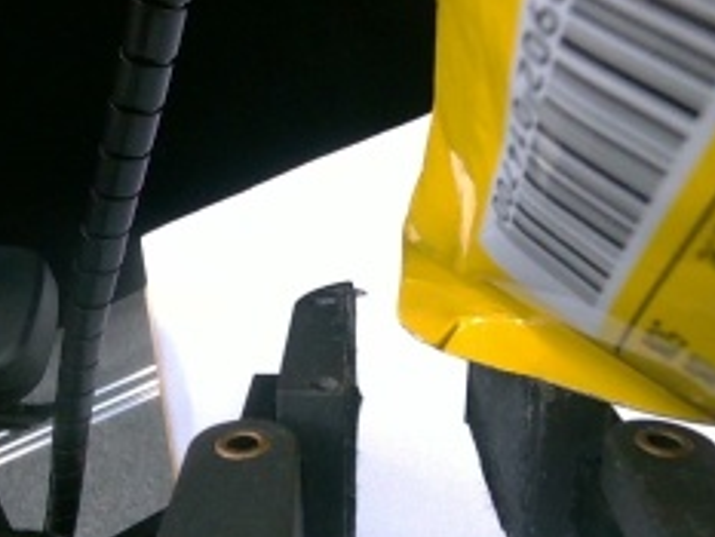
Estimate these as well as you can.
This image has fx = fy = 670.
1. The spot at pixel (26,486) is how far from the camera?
115.6 cm
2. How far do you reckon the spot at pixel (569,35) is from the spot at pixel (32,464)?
133.1 cm
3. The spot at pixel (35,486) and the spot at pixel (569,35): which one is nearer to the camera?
the spot at pixel (569,35)
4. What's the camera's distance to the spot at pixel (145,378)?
127.8 cm
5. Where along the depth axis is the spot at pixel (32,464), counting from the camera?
118.6 cm
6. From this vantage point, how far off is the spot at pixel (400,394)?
24.6 cm
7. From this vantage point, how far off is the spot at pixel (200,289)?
32.3 cm
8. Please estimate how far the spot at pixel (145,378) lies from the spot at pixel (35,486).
26.5 cm
